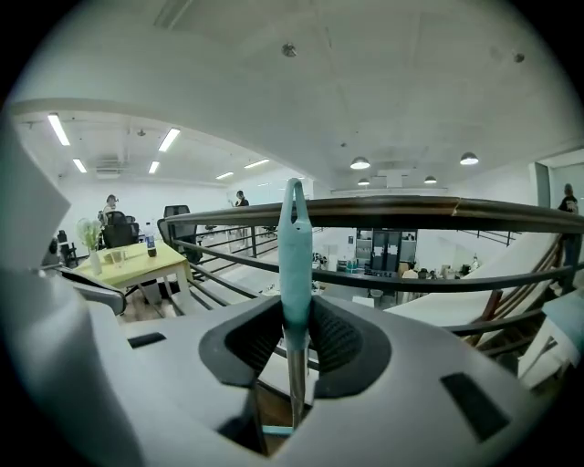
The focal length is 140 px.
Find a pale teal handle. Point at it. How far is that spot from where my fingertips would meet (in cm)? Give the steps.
Where the fingertips would meet: pixel (287, 294), depth ≈ 10.7 cm
Pale teal handle: pixel (295, 237), depth ≈ 8.5 cm
Forward = object depth - fingertip depth = 8.5 - 10.7 = -2.2 cm
Right of the fingertips ≈ 0.7 cm
Down from the fingertips ≈ -4.8 cm
Straight-line distance = √(forward² + right² + down²) = √((-2.2)² + 0.7² + (-4.8)²) = 5.3 cm
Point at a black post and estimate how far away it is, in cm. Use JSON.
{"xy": [254, 250], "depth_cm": 236.7}
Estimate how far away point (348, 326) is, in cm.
6.4
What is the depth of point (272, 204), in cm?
46.5
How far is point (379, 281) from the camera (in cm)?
33.9
